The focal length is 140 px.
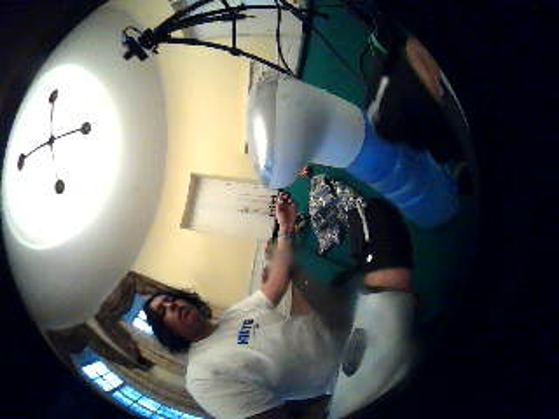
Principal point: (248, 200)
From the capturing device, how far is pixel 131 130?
7.728ft

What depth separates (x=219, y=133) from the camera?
2973mm

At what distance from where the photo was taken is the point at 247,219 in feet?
10.246

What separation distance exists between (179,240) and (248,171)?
2.314 m

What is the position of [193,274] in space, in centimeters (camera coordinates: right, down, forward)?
(-117.3, 160.4, 254.3)

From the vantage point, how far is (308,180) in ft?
1.984

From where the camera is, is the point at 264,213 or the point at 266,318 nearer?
the point at 266,318

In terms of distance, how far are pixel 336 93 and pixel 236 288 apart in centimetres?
305.3

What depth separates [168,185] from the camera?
3.442 metres

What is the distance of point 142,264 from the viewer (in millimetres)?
2648

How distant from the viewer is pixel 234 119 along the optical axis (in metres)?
2.755

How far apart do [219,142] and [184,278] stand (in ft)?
10.566

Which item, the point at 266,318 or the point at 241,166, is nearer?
the point at 266,318

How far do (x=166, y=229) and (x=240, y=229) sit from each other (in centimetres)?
185.3

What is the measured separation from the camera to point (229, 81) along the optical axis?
2351 millimetres

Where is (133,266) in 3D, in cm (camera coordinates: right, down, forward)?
(-301.0, 174.4, 263.3)

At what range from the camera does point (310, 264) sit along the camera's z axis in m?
0.367

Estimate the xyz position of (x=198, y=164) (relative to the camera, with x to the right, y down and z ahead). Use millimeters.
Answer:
(-1266, -912, 3285)

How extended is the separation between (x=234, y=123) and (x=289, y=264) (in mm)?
3072

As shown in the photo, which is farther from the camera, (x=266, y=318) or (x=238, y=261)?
(x=238, y=261)

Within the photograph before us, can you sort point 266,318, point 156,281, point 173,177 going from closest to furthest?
1. point 266,318
2. point 156,281
3. point 173,177

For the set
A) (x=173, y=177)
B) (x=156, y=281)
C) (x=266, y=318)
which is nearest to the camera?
(x=266, y=318)

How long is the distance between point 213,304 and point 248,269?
1043mm
